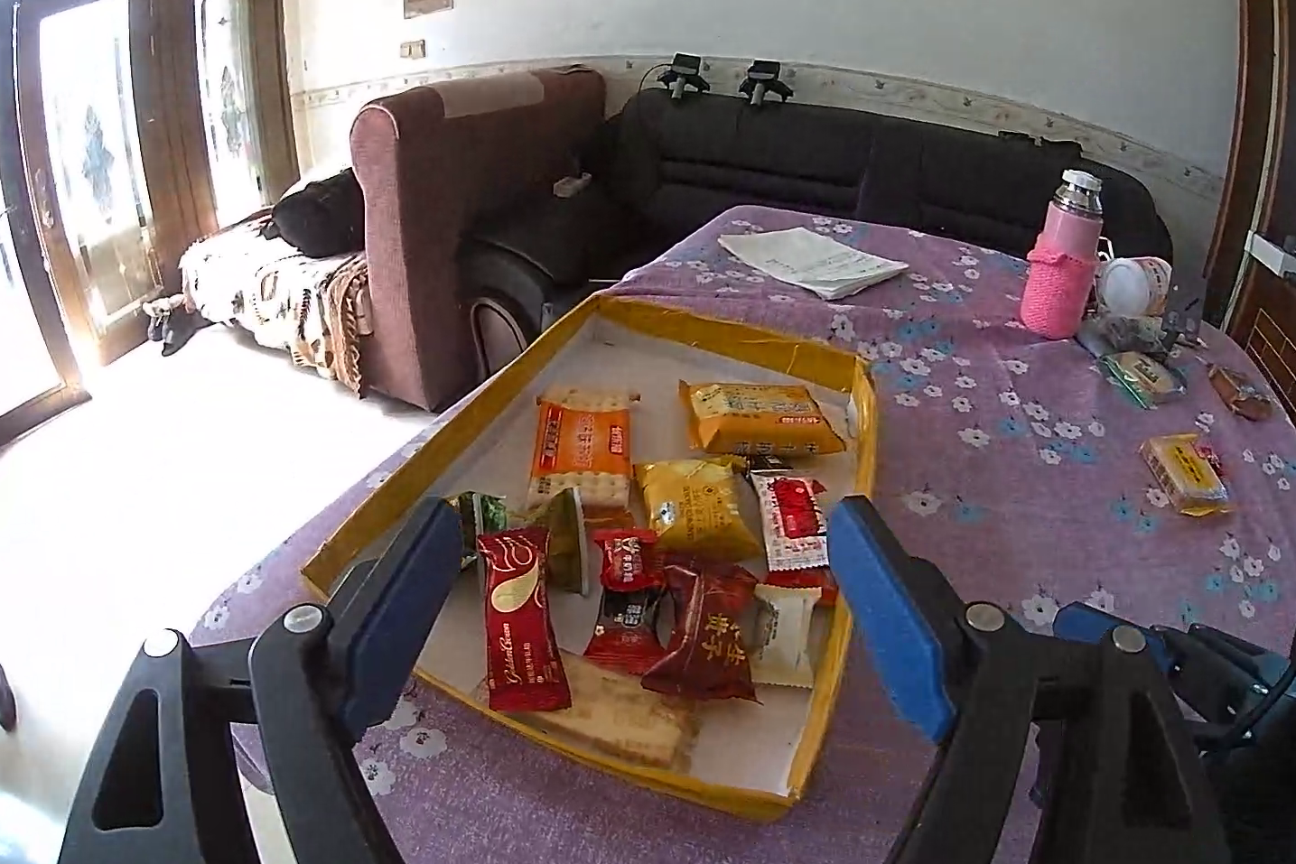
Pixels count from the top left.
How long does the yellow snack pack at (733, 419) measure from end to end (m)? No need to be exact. 0.09 m
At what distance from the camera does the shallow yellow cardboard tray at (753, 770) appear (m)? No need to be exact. 0.18 m
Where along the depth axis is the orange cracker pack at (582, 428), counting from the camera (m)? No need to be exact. 0.34 m
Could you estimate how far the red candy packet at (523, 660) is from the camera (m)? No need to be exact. 0.20 m
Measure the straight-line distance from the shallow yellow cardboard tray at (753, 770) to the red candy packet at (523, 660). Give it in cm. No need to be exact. 11 cm
